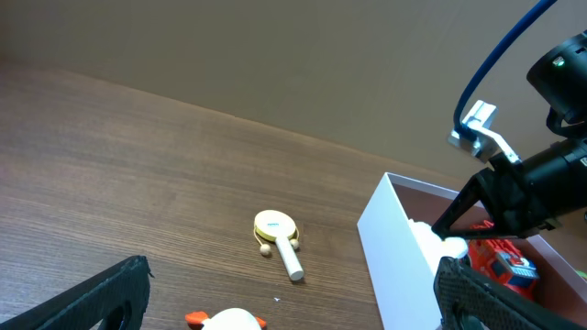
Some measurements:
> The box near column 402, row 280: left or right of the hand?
Right.
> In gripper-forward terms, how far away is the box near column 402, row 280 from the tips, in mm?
129 mm.
